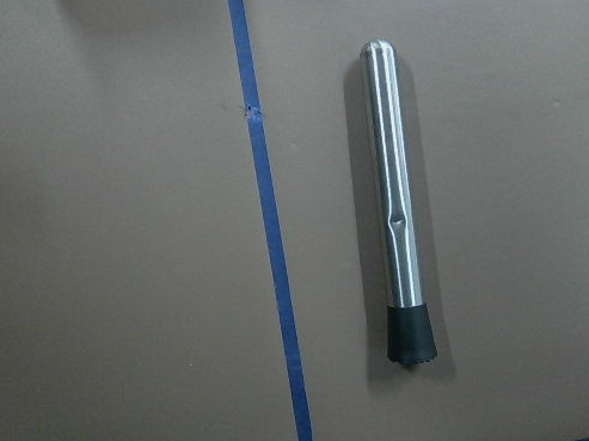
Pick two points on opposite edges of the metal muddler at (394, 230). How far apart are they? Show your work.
Physical size ≈ 20.6 cm
Opposite edges: (368, 43), (413, 362)
Size in the image = √((413 - 368)² + (362 - 43)²) = 322 px
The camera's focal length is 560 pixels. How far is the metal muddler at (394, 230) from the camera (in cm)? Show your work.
Depth = focal length × physical size / size in the image = 560 × 20.6 / 322 = 35.8 cm
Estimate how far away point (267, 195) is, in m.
0.370
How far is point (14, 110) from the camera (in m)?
0.359
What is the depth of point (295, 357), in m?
0.371
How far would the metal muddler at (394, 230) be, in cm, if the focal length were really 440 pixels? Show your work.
Depth = focal length × physical size / size in the image = 440 × 20.6 / 322 = 28.1 cm
